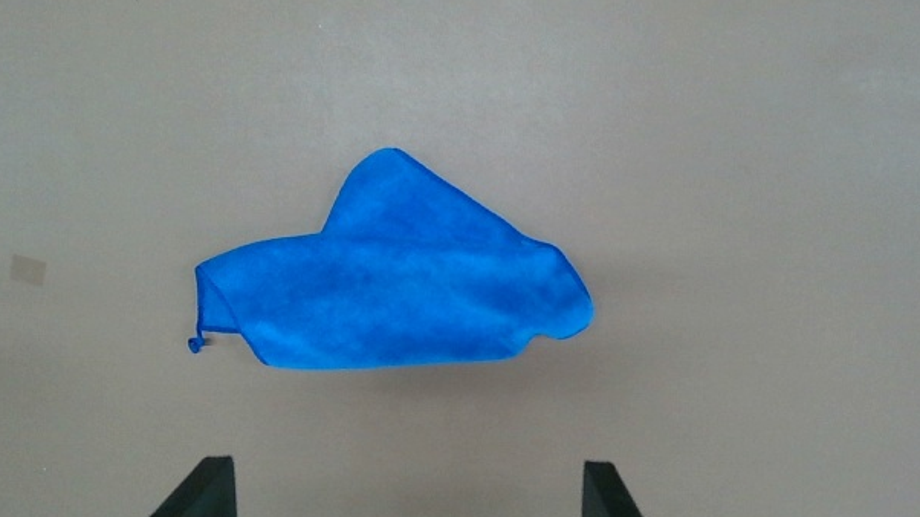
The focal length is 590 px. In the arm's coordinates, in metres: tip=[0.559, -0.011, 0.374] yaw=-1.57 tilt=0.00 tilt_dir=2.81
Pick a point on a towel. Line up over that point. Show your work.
Towel: at (395, 288)
Where the gripper would land: (437, 275)
Gap right in the image ~ -0.039 m
Gap up in the image ~ -0.011 m
Image right, in the arm's axes = (cos(yaw), sin(yaw)) = (cos(-1.57), sin(-1.57)) = (0.001, -1.000)
Image up, in the arm's axes = (-sin(yaw), cos(yaw)) = (1.000, 0.001)
Move = gap right * image right + gap up * image up = -0.039 * (0.001, -1.000) + (-0.011) * (1.000, 0.001) = (-0.011, 0.039) m
Goal = tip + move = (0.559, -0.011) + (-0.011, 0.039) = (0.548, 0.028) m
Length of the move = sqrt((-0.011)**2 + 0.039**2) = 0.041 m
Lined up before the move (within 0.02 m)? 0.041 >= 0.02, so no
